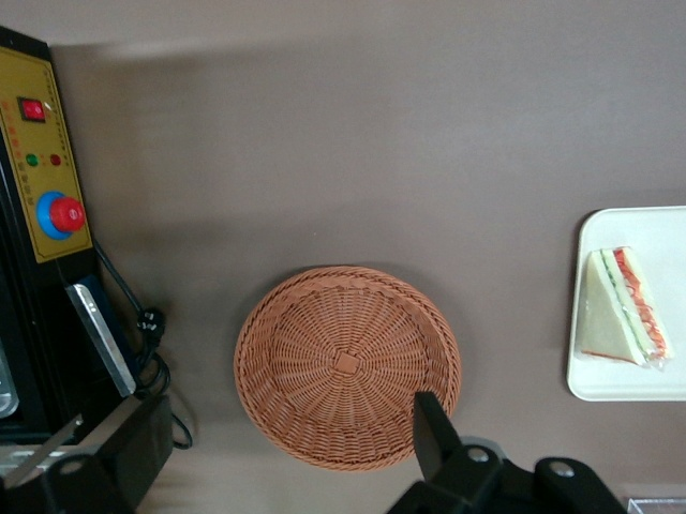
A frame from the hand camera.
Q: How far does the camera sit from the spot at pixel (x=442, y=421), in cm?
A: I'd say 12.3 centimeters.
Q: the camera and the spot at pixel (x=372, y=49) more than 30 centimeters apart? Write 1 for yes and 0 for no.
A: 1
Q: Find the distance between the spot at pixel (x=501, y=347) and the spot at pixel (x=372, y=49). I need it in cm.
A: My estimate is 41.8 centimeters.
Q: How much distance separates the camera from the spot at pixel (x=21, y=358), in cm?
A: It's 46.8 centimeters away.
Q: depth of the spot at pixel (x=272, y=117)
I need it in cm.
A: 51.5 centimeters or so.
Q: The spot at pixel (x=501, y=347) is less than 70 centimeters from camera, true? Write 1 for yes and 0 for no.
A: 1
